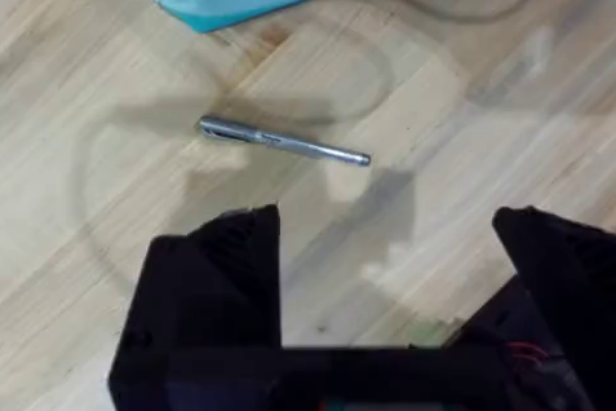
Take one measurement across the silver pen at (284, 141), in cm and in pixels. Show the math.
True size ≈ 14.4 cm
Opposite edges: (197, 123), (371, 159)
Size in pixels = √((371 − 197)² + (159 − 123)²) = 178 px
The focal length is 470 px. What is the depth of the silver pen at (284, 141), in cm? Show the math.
Distance = focal length × true size / size in pixels = 470 × 14.4 / 178 = 38.0 cm
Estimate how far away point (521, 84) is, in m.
0.41
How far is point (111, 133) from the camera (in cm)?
37.1
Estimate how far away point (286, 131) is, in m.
0.39
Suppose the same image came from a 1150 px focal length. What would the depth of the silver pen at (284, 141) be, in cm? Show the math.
Distance = focal length × true size / size in pixels = 1150 × 14.4 / 178 = 93.0 cm
